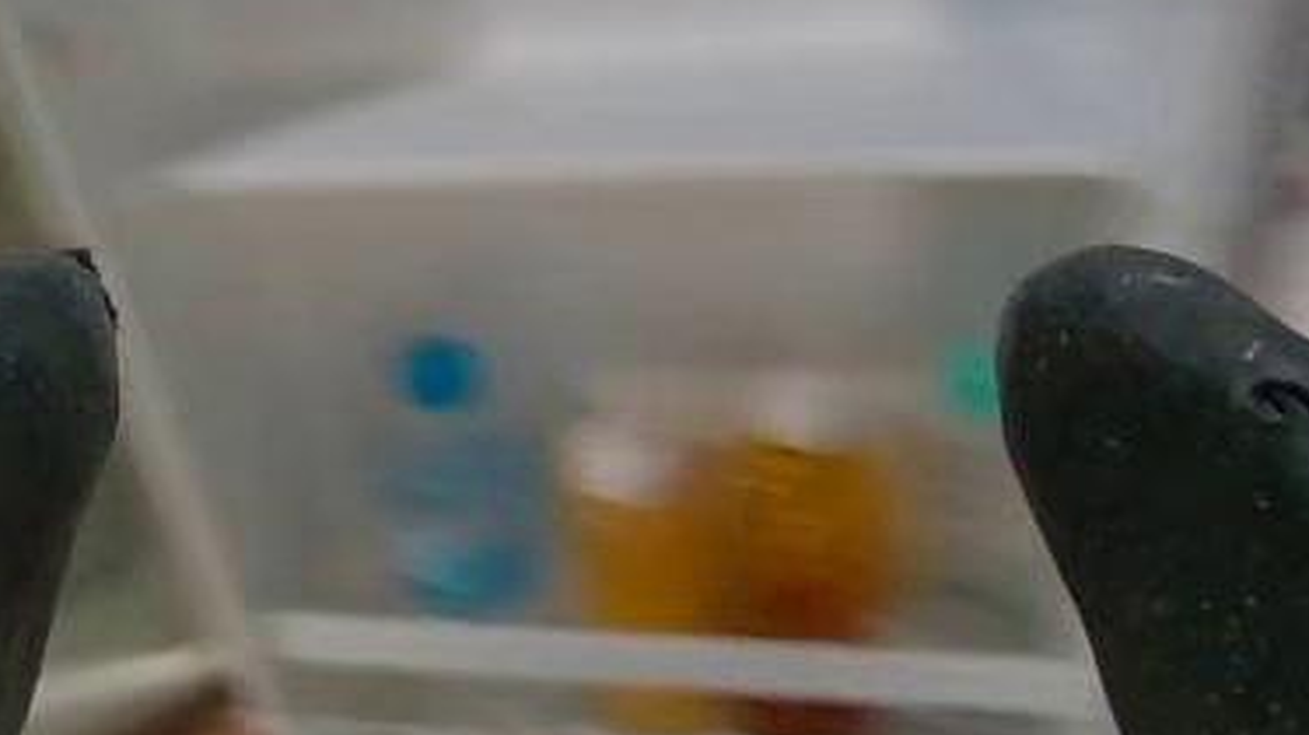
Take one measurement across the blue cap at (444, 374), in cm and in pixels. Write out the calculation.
Real span ≈ 3.5 cm
Edge pixels: (397, 374), (484, 374)
Span in the image = 484 − 397 = 87 px
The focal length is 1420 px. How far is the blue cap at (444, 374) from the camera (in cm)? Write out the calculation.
Distance from the camera = focal length × real span ÷ span in the image = 1420 × 3.5 ÷ 87 = 57.1 cm
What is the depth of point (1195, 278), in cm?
8.6
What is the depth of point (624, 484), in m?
0.568
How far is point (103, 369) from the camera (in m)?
0.100
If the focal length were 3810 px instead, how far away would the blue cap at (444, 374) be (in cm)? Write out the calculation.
Distance from the camera = focal length × real span ÷ span in the image = 3810 × 3.5 ÷ 87 = 153.3 cm
